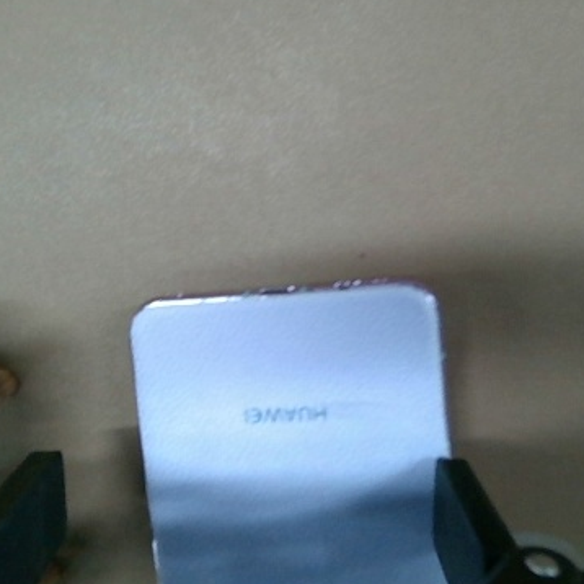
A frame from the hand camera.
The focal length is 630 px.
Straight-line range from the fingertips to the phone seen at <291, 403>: 2.9 cm.
